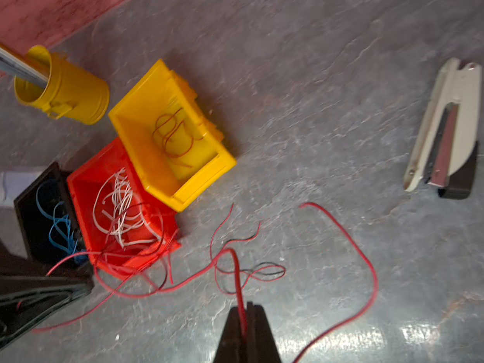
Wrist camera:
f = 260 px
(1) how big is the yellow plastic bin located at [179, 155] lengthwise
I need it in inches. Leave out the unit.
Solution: 7.2
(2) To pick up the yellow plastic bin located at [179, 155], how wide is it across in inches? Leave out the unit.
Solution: 4.9
